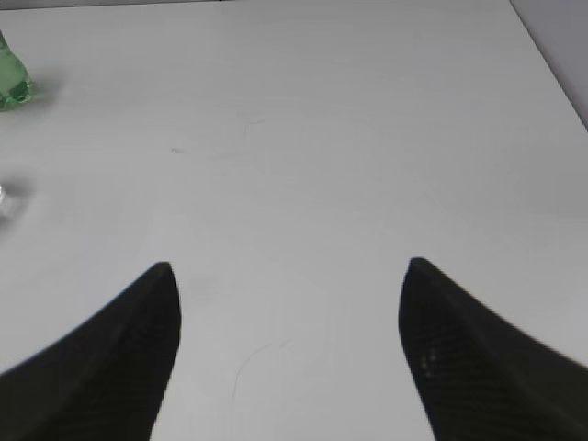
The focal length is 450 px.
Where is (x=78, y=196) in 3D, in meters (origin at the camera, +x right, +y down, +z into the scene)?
(-0.167, -0.006, 0.349)

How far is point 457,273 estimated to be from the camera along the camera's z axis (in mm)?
292

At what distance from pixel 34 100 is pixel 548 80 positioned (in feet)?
1.607

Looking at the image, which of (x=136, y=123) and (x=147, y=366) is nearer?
(x=147, y=366)

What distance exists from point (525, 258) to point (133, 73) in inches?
15.67

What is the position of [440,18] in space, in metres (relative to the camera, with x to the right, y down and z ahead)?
(0.162, -0.207, 0.509)

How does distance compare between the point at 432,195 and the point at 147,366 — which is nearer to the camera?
the point at 147,366

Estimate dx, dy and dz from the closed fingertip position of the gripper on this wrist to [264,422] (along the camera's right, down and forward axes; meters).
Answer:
(-0.015, 0.088, 0.115)

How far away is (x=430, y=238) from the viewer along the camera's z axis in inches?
12.21

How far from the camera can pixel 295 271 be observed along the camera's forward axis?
0.296m

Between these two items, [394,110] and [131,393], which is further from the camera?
[394,110]

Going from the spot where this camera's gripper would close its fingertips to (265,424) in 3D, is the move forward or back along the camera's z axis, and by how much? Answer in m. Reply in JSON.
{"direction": "forward", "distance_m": 0.114}

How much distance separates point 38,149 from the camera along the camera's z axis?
388 millimetres

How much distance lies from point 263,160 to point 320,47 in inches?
7.19

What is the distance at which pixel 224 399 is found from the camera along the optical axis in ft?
0.800

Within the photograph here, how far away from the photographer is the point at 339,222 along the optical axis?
1.057 ft

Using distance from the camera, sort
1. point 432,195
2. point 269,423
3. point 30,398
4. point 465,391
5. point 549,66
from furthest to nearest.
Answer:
point 549,66 → point 432,195 → point 269,423 → point 465,391 → point 30,398

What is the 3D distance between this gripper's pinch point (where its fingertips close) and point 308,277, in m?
0.173

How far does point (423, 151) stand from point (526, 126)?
0.096 m

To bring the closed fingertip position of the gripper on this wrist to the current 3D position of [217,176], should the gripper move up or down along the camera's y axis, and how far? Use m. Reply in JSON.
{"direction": "up", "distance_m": 0.047}

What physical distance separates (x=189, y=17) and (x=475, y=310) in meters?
0.529

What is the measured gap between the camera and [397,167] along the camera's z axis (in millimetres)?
358

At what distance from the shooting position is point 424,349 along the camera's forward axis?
0.105m

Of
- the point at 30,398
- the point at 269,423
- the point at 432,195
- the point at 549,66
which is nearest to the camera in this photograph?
the point at 30,398

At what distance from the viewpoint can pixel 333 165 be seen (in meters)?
0.363

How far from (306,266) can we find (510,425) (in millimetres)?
231

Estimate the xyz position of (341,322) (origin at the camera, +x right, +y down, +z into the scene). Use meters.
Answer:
(0.027, 0.072, 0.271)
